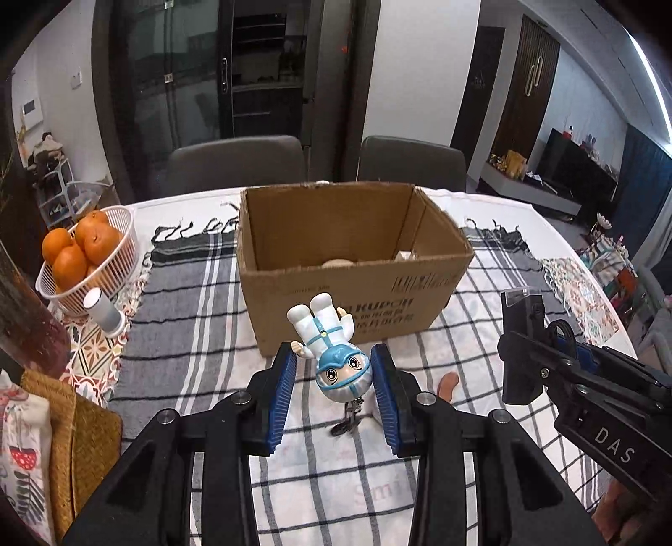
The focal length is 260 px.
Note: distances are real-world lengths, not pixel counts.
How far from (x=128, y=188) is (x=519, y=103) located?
3.552m

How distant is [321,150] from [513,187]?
2.004m

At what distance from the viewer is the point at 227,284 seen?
377 millimetres

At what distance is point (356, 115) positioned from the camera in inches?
46.19

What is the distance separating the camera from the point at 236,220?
19.20 inches

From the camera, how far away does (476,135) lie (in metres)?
2.305

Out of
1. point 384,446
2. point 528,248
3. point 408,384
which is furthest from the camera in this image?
point 528,248

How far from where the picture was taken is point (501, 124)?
1.864 metres

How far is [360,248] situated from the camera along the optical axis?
0.395 metres

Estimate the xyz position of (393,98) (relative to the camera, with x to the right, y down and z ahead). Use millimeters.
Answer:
(330, -1020, 1110)

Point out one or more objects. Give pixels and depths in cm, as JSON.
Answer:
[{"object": "checked cloth", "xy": [189, 303], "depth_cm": 34.6}, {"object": "figurine keychain", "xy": [332, 348], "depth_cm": 11.0}, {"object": "cardboard box", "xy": [356, 269], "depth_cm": 21.3}]

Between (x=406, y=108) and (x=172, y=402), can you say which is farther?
(x=406, y=108)

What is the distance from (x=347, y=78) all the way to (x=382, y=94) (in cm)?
23.9

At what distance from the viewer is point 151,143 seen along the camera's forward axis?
111.1 cm

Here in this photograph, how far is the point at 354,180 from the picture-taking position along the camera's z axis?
148.6 cm

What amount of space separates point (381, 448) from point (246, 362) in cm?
19.1

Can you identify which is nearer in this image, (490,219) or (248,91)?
(490,219)

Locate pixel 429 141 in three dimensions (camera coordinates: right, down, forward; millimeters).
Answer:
(595, -886, 1334)
